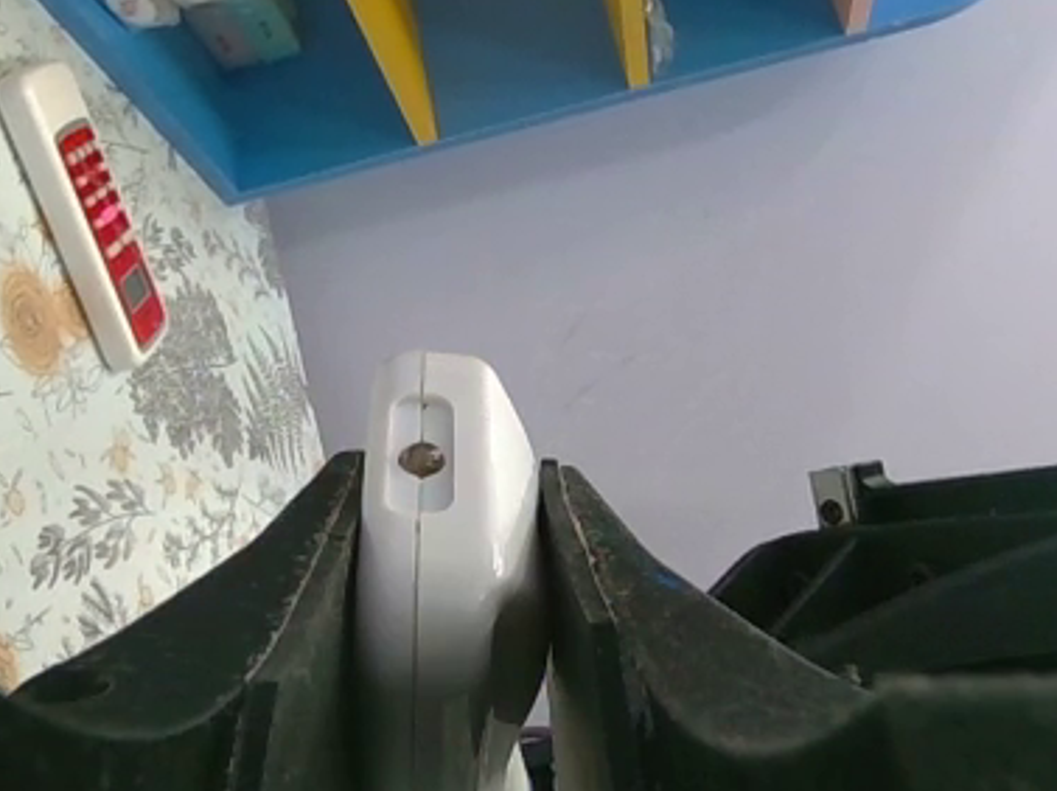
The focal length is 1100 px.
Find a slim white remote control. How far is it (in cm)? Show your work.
Pixel: (37, 102)
Edge pixels: (25, 68), (146, 355)
Size in the image = sqrt((146 - 25)^2 + (355 - 68)^2) = 311 px
Real size ≈ 13.0 cm
Depth = focal length * real size / size in the image = 1100 * 13.0 / 311 = 46.0 cm
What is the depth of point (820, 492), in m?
0.257
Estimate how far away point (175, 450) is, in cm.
53.6
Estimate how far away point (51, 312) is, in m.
0.448
